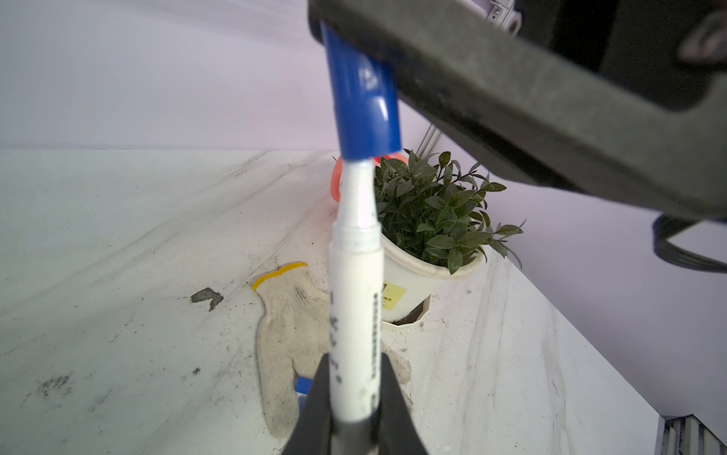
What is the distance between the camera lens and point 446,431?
0.29 metres

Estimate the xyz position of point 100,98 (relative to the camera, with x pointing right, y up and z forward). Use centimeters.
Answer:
(-33.9, 15.6, 33.8)

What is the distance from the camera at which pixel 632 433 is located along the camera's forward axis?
378mm

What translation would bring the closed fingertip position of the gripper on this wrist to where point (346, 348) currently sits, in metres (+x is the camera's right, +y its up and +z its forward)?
(-0.002, 0.024, -0.034)

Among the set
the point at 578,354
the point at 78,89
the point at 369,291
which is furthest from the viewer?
the point at 578,354

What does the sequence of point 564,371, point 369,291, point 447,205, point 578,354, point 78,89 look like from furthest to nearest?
point 578,354, point 564,371, point 78,89, point 447,205, point 369,291

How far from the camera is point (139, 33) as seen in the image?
0.32 m

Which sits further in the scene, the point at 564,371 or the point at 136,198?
the point at 564,371

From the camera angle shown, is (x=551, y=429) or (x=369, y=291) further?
(x=551, y=429)

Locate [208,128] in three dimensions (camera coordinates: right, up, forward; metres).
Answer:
(-0.251, 0.150, 0.433)

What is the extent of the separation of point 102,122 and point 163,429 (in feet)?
1.24

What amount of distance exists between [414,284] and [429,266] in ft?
0.14

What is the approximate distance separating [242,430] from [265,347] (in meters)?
0.07

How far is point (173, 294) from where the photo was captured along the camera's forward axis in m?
0.28

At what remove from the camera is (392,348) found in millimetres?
331

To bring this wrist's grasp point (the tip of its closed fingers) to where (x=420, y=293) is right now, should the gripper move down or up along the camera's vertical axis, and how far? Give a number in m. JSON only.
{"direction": "down", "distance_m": 0.024}

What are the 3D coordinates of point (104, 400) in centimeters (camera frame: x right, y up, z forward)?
(-20.8, -13.6, 21.1)

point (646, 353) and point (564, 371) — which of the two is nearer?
point (564, 371)

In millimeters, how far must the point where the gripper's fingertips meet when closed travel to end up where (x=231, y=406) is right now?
212

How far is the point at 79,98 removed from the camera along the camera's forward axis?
1.074 ft

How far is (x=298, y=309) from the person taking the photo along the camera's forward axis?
0.31 m

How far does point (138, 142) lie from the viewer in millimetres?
394

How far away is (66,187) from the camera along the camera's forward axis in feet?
1.04

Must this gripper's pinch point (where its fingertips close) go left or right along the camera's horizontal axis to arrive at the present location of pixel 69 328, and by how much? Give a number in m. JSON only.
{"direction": "left", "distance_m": 0.260}

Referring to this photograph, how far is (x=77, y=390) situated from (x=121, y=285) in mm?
92

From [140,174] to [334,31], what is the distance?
1.474 ft

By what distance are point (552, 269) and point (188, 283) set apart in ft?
2.24
